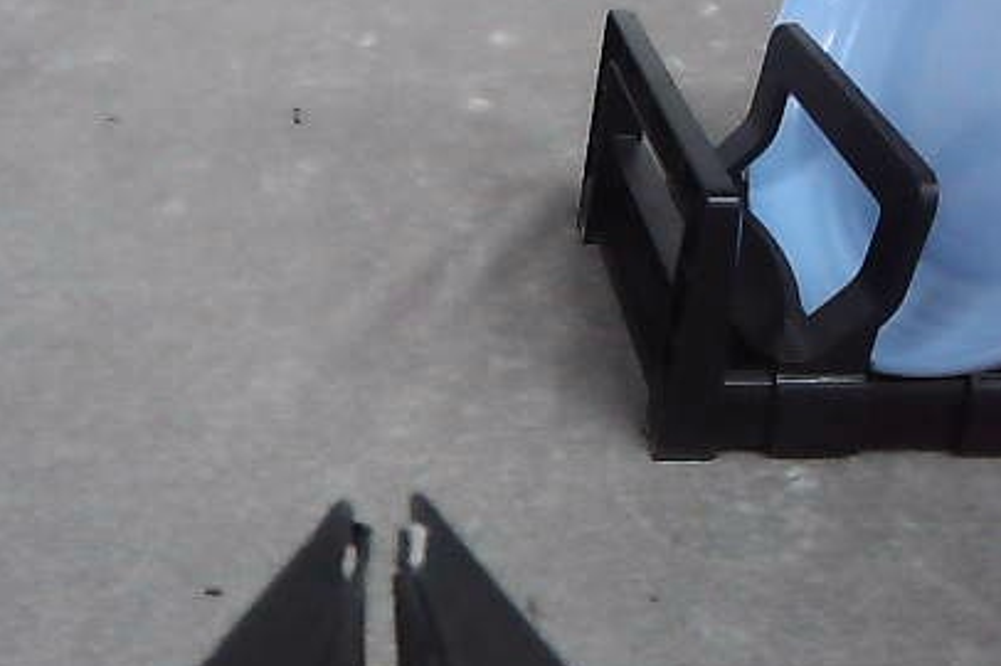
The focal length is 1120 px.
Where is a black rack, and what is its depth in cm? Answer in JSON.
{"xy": [748, 371], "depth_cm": 29.4}
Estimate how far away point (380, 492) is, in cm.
28.5
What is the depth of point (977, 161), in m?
0.31
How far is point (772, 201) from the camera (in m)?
0.36
